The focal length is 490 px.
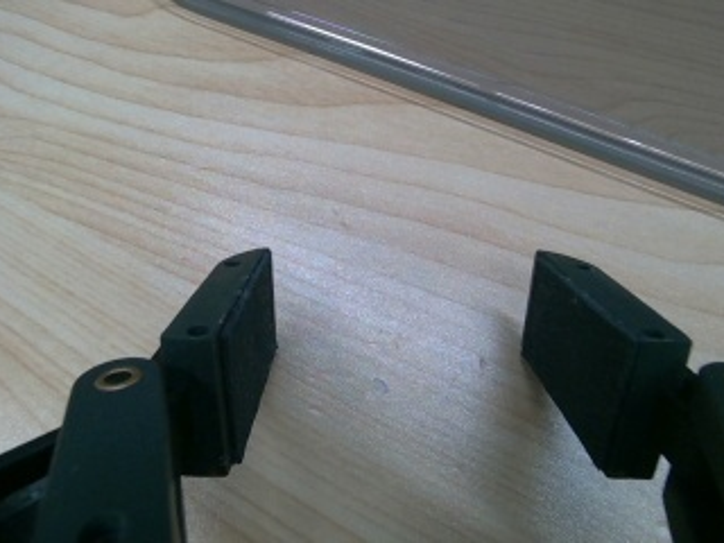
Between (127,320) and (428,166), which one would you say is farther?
(428,166)

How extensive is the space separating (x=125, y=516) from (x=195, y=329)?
0.091 feet

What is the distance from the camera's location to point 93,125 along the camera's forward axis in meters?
0.141

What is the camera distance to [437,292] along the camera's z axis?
116mm

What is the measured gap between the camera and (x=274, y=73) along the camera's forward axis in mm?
152

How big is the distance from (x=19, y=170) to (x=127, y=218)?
37 mm

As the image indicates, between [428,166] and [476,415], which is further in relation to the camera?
[428,166]

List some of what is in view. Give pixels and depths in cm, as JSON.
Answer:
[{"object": "lid", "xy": [514, 102], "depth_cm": 14.6}]

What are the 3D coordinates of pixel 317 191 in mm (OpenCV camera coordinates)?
(-12, -21, 130)

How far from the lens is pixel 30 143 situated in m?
0.137

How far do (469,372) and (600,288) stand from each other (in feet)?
0.119

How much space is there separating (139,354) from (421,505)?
0.067m

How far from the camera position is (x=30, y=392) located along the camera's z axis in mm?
103

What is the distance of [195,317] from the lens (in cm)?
7.0

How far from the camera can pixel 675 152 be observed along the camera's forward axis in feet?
0.456

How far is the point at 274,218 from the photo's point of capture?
125 millimetres

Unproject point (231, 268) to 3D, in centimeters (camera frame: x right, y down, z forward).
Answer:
(-2.3, -0.1, 8.7)

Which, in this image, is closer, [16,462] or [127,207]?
[16,462]
